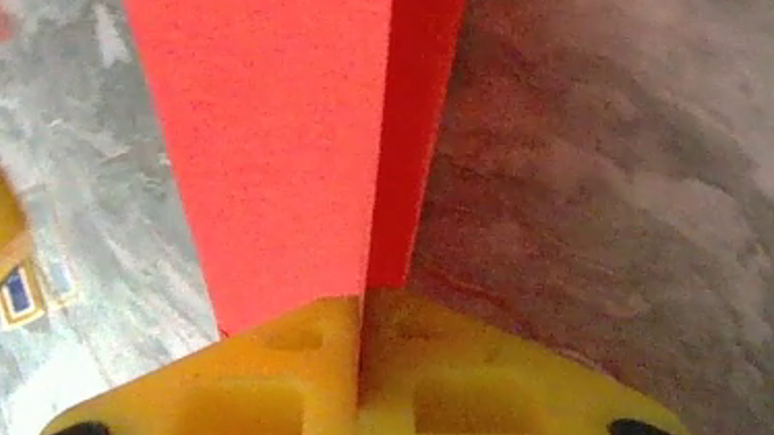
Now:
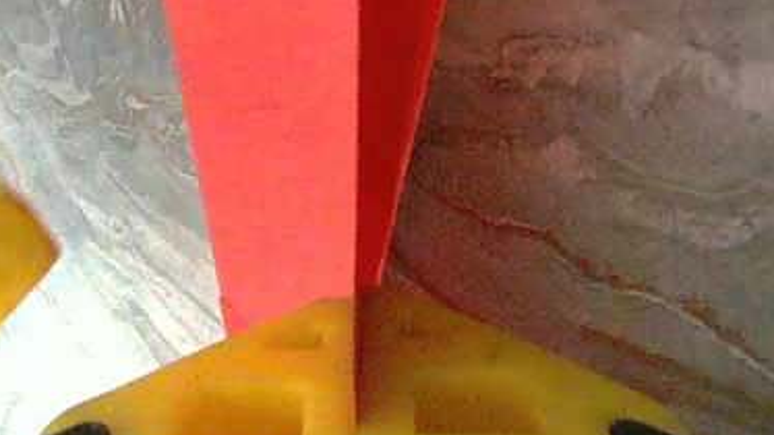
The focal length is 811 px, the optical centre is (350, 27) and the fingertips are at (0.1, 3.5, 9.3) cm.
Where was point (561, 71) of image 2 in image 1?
[505, 163]
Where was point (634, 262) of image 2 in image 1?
[562, 324]
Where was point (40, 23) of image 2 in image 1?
[84, 81]
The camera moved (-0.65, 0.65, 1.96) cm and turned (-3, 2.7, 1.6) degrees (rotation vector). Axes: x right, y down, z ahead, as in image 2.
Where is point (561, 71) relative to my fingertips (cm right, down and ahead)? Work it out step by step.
Same point in image 1: (505, 163)
Lens distortion: small
With the camera's turn undone = (505, 163) rotated by (3, -2.7, -1.6) degrees = (468, 115)
Parallax in x = 468 - 561 = -93 px
Pixels from centre = 468 - 350 = 118 px
Depth = (focal length * move right - pixels from centre * move ahead) / parallax = (811 * (-0.65) - 118 * 1.96) / (-93) = (-527.15 - 231.28) / (-93) = -758.43 / (-93) = 8.2 cm
Right of the camera = (x - centre x) * depth / focal length = (561 - 350) * 8.2 / 811 = 2.1 cm
Down from the camera = (y - centre y) * depth / focal length = (71 - 27) * 8.2 / 811 = 0.4 cm
From the fingertips = (right, down, depth) - fingertips = (2.1, 0.4, 8.2) - (0.1, 3.5, 9.3) = (2.0, -3.1, -1.1) cm
Between the fingers? no
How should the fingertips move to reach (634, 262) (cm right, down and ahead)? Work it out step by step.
Same point in image 1: (562, 324)
Lens distortion: small
With the camera's turn undone = (562, 324) rotated by (3, -2.7, -1.6) degrees = (526, 268)
Parallax in x = 526 - 634 = -108 px
Pixels from centre = 526 - 350 = 176 px
Depth = (focal length * move right - pixels from centre * move ahead) / parallax = (811 * (-0.65) - 176 * 1.96) / (-108) = (-527.15 - 344.96) / (-108) = -872.11 / (-108) = 8.1 cm
Right of the camera = (x - centre x) * depth / focal length = (634 - 350) * 8.1 / 811 = 2.8 cm
Down from the camera = (y - centre y) * depth / focal length = (262 - 27) * 8.1 / 811 = 2.3 cm
From the fingertips = (right, down, depth) - fingertips = (2.8, 2.3, 8.1) - (0.1, 3.5, 9.3) = (2.7, -1.2, -1.2) cm
Between the fingers? maybe
